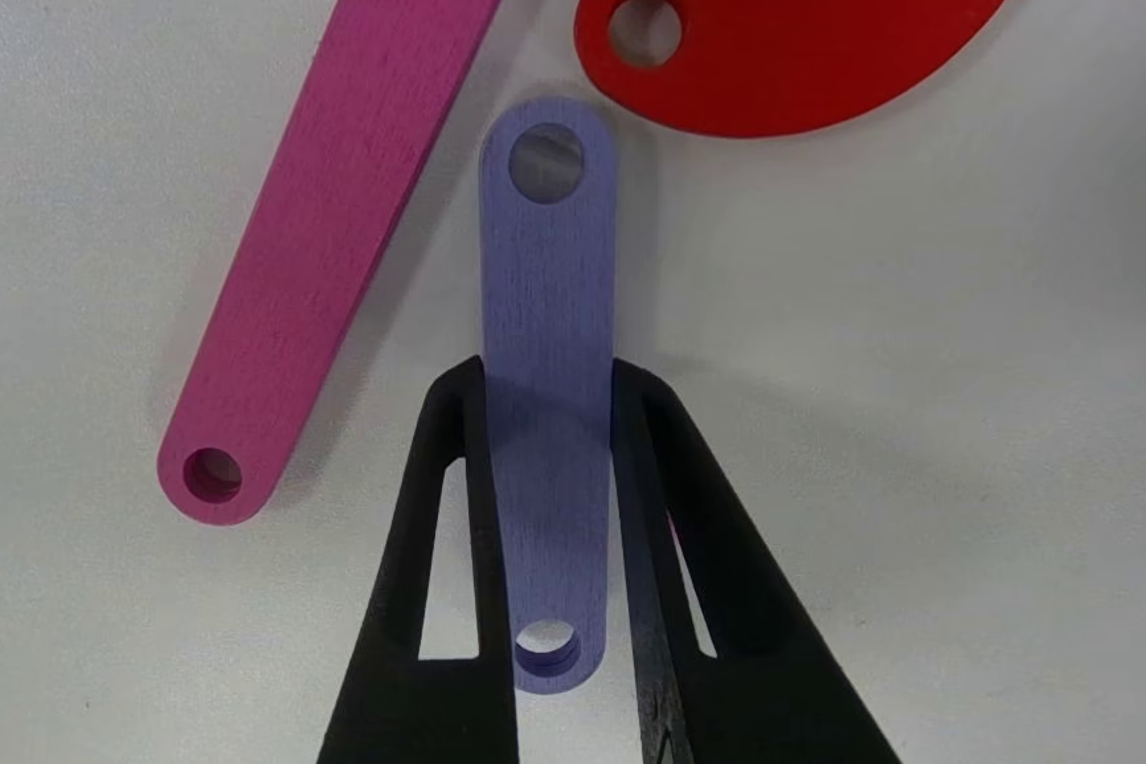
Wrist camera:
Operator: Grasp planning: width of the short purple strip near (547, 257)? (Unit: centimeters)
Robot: 1.6 cm
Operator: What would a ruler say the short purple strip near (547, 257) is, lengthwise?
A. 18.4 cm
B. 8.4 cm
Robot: B.
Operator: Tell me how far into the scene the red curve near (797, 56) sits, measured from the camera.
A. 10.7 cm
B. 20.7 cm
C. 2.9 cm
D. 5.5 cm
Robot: A.
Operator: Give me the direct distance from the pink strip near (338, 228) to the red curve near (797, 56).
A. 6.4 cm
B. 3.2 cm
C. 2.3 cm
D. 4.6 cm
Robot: A.
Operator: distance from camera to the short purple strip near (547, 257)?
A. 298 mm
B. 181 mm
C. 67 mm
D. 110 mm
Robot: D.
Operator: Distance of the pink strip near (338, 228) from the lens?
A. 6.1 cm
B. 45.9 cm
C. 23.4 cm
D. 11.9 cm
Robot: D.
